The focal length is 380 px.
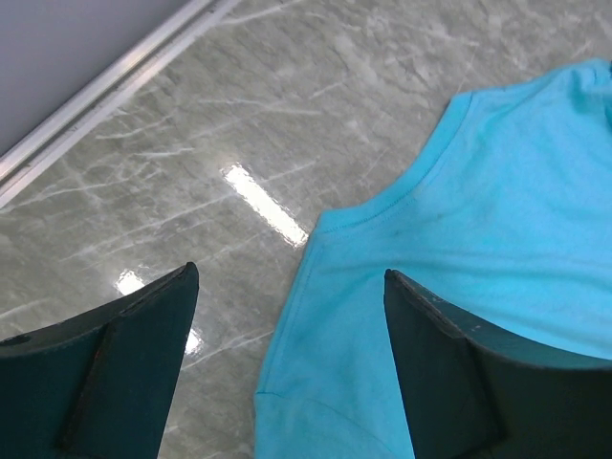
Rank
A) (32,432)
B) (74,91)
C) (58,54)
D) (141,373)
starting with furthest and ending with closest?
(74,91), (58,54), (141,373), (32,432)

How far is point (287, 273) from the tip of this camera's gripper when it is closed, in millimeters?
135

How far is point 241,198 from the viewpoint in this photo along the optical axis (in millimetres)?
283

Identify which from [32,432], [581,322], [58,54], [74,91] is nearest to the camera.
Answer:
[32,432]

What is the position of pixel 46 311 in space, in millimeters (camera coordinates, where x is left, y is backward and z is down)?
(180, -258, 55)

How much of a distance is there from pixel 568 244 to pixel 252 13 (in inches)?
12.77

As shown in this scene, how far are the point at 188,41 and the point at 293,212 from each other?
0.509 feet

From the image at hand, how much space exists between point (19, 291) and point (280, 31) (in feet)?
0.89

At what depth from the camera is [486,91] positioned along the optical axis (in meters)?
0.32

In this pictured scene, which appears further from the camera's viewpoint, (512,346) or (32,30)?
(32,30)

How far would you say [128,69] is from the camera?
289mm

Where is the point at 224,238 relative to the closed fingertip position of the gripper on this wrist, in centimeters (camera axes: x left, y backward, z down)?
(5.4, -12.9, -1.3)

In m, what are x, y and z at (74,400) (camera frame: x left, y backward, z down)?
(0.045, -0.072, 0.033)

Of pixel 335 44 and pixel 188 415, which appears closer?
pixel 188 415

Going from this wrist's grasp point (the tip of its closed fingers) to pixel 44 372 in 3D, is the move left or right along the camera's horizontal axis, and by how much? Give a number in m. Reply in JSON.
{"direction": "left", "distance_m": 0.039}

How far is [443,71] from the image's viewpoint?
31.3 centimetres

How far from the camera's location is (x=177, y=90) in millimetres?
281

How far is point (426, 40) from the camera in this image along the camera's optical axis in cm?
31.3

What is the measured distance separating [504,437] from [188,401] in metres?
0.25

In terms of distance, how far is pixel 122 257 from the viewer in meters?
0.27

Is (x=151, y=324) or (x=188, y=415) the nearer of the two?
(x=151, y=324)

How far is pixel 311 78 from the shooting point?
0.973 ft

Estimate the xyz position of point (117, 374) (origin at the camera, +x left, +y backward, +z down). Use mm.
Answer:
(44, -88, 34)

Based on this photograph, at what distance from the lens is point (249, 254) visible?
0.920 ft

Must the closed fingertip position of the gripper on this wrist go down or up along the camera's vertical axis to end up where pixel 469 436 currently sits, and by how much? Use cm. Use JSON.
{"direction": "down", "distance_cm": 2.3}

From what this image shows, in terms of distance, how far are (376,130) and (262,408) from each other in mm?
231

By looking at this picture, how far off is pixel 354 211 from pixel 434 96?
4.77 inches
